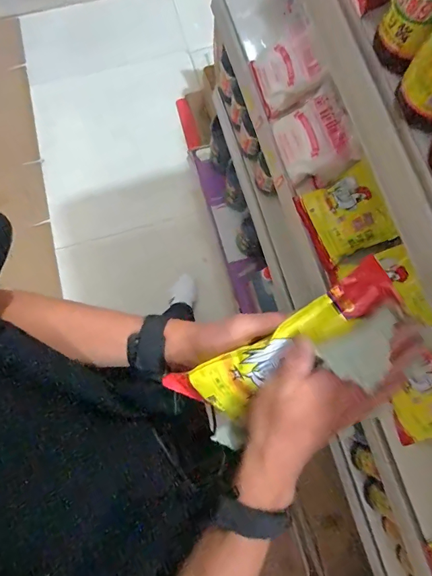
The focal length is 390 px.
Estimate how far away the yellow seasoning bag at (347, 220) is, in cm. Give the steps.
Edge pixels: (356, 162), (393, 240)
Physical size: about 15.2 cm
Size in pixels = sqrt((393 - 356)^2 + (240 - 162)^2) = 86 px
Distance from the camera = focal length * physical size / size in pixels = 390 * 15.2 / 86 = 68.9 cm
